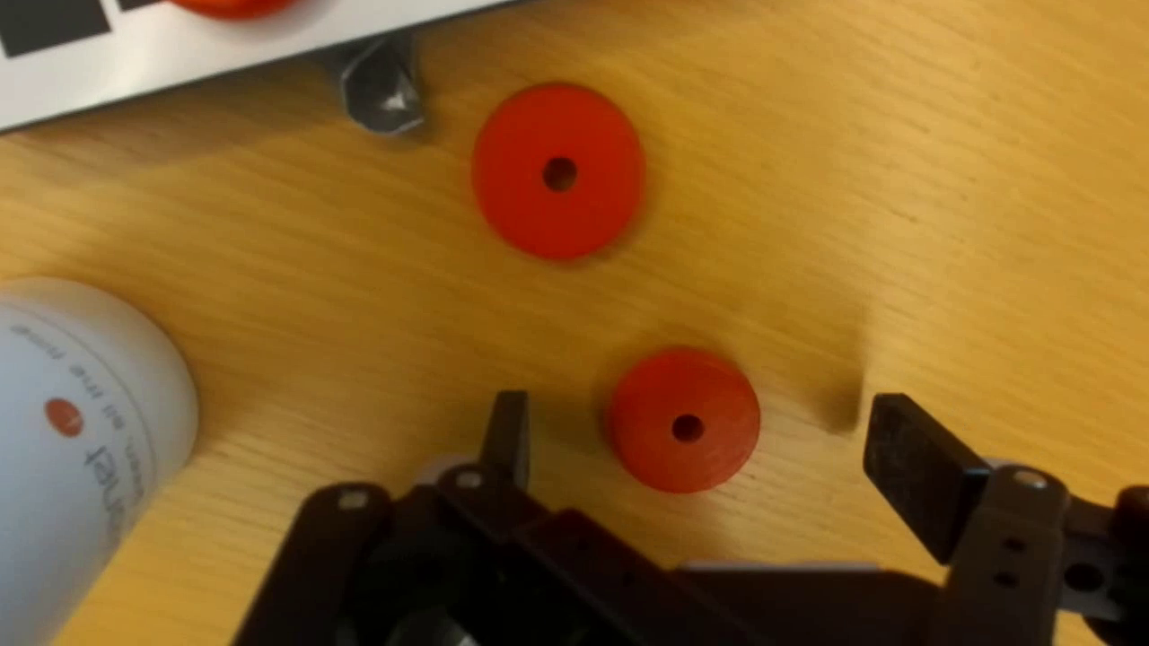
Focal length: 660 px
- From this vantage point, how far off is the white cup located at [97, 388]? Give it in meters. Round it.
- 0.13 meters
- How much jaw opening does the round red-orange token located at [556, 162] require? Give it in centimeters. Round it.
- 4 centimeters
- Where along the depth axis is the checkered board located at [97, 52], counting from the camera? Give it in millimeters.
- 117 millimeters
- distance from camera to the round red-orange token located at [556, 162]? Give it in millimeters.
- 139 millimeters
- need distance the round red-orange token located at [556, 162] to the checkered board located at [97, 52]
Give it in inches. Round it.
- 3 inches
